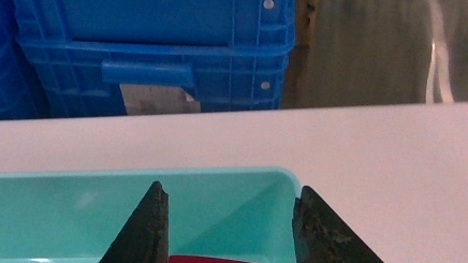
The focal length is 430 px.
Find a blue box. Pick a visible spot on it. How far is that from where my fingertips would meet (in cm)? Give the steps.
Where the fingertips would meet: pixel (227, 202), depth: about 10.1 cm
Blue box: pixel (82, 74), depth: about 51.7 cm
Ahead = object depth - fingertip depth = 51.7 - 10.1 = 41.6 cm
Right of the fingertips: about -13.7 cm
Down from the fingertips: about -5.9 cm
Straight-line distance = sqrt(ahead^2 + right^2 + down^2) = sqrt(41.6^2 + (-13.7)^2 + (-5.9)^2) = 44.2 cm
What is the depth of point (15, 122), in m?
0.467
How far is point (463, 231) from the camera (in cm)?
35.5
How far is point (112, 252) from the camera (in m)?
0.075
